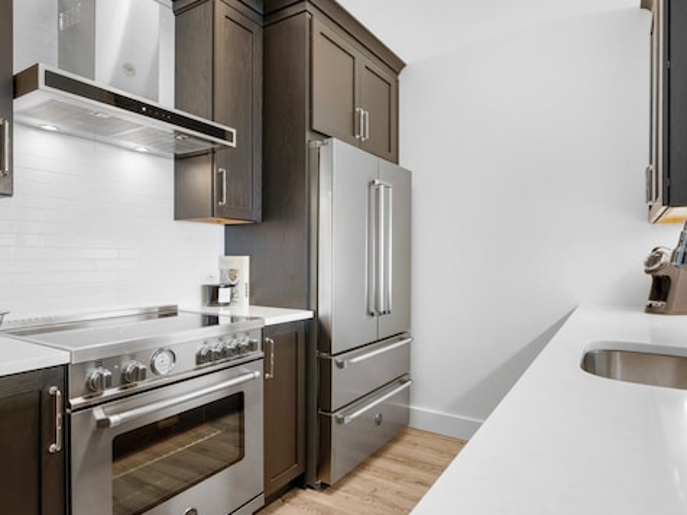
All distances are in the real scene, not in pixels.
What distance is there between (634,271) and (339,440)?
1877 millimetres

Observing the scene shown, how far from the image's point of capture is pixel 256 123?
256cm

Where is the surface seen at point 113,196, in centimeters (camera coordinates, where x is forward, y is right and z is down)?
(228, -110, -30)

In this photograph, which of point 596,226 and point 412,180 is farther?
point 412,180

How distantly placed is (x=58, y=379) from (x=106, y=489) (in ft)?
1.36

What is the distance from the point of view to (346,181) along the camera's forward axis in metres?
2.46

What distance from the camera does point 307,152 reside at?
2.44 meters

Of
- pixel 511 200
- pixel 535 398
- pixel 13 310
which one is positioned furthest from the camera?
pixel 511 200

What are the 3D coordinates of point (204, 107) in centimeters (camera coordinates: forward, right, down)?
(236, -69, -75)

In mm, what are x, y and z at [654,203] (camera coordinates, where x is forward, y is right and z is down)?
(1863, 1310, -228)

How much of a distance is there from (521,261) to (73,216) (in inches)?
95.4

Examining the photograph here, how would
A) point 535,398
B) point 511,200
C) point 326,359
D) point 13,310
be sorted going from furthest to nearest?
1. point 511,200
2. point 326,359
3. point 13,310
4. point 535,398

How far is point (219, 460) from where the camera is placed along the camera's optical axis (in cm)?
195

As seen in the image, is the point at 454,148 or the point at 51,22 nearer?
the point at 51,22

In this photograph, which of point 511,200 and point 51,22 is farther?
point 511,200

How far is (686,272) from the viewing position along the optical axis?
2075 millimetres

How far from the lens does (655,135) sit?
6.08ft

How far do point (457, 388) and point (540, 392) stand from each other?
2.26 meters

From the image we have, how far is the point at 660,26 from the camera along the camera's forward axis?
162cm

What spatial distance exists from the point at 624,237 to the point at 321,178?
1721 mm

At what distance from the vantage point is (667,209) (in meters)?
1.57

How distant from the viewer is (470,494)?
511 mm

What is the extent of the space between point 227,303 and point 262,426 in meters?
0.75
